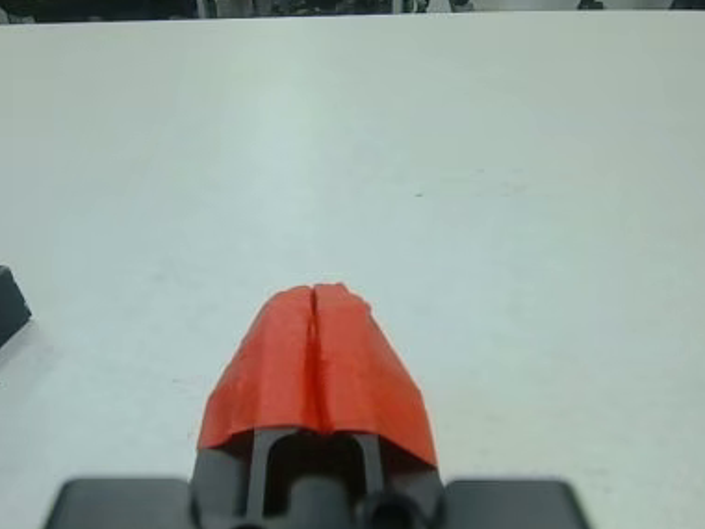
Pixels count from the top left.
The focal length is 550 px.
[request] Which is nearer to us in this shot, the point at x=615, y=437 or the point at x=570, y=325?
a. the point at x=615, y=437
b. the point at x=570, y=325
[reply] a
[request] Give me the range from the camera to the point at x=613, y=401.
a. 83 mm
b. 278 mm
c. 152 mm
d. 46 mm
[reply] c
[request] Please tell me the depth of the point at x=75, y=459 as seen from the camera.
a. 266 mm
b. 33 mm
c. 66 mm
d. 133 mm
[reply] d
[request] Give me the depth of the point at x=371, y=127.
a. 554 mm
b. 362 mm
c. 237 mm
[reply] b
